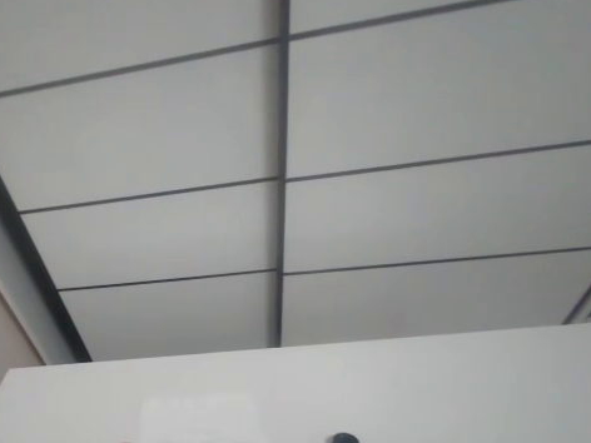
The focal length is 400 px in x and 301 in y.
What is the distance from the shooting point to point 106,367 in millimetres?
496

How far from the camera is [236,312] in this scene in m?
0.91

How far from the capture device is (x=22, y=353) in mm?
722

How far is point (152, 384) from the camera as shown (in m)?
0.48

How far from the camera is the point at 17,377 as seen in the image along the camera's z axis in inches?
18.17
